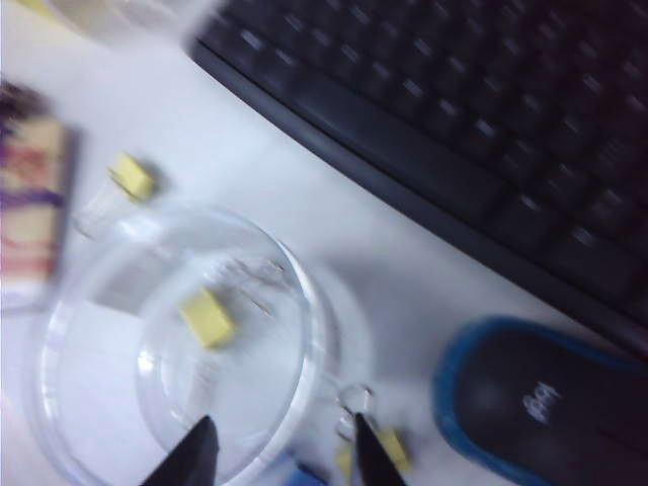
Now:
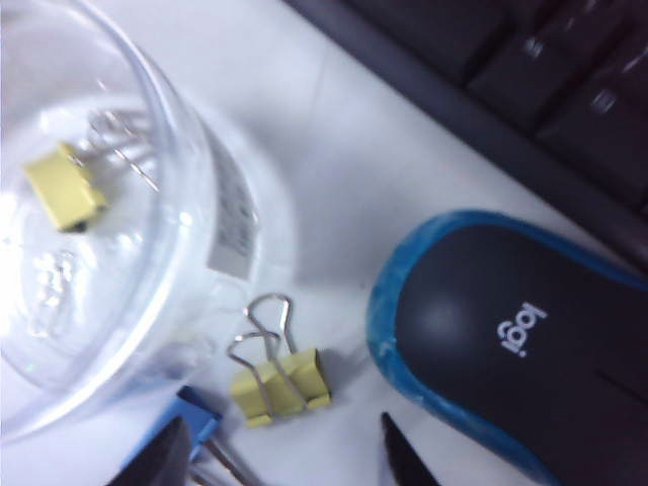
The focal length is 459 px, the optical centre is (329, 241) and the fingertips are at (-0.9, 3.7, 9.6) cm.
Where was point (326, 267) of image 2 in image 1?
[395, 363]
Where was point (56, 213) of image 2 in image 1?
[201, 336]
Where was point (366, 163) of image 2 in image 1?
[417, 285]
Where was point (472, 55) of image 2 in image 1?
[486, 209]
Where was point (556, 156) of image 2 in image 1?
[558, 277]
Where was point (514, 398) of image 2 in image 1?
[543, 451]
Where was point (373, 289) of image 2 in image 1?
[432, 378]
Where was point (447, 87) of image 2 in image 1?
[473, 232]
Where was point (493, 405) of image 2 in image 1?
[529, 458]
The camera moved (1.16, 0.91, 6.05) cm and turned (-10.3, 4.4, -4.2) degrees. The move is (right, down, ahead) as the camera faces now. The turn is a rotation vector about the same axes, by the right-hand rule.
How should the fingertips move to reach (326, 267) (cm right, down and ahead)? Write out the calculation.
Same point in image 1: (395, 363)
Lens distortion: small
Without the rotation = (395, 363) rotated by (10.3, -4.4, 4.2) degrees = (352, 280)
Parallax in x = 352 - 326 = 26 px
Pixels from centre = 352 - 329 = 23 px
Depth = (focal length * move right - pixels from centre * move ahead) / parallax = (459 * 1.16 - 23 * 6.05) / 26 = (532.44 - 139.15) / 26 = 393.29 / 26 = 15.1 cm
Right of the camera = (x - centre x) * depth / focal length = (326 - 329) * 15.1 / 459 = -0.1 cm
Down from the camera = (y - centre y) * depth / focal length = (267 - 241) * 15.1 / 459 = 0.9 cm
From the fingertips = (right, down, depth) - fingertips = (-0.1, 0.9, 15.1) - (-0.9, 3.7, 9.6) = (0.8, -2.8, 5.5) cm
Between the fingers? no
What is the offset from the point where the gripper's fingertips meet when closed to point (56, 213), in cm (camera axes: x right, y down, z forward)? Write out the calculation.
Same point in image 1: (201, 336)
Lens distortion: small
Without the rotation = (201, 336) rotated by (10.3, -4.4, 4.2) degrees = (161, 243)
Parallax in x = 161 - 56 = 105 px
Pixels from centre = 161 - 329 = -168 px
Depth = (focal length * move right - pixels from centre * move ahead) / parallax = (459 * 1.16 - (-168) * 6.05) / 105 = (532.44 - (-1016.4)) / 105 = 1548.84 / 105 = 14.8 cm
Right of the camera = (x - centre x) * depth / focal length = (56 - 329) * 14.8 / 459 = -8.8 cm
Down from the camera = (y - centre y) * depth / focal length = (213 - 241) * 14.8 / 459 = -0.9 cm
From the fingertips = (right, down, depth) - fingertips = (-8.8, -0.9, 14.8) - (-0.9, 3.7, 9.6) = (-7.9, -4.6, 5.2) cm
Between the fingers? no
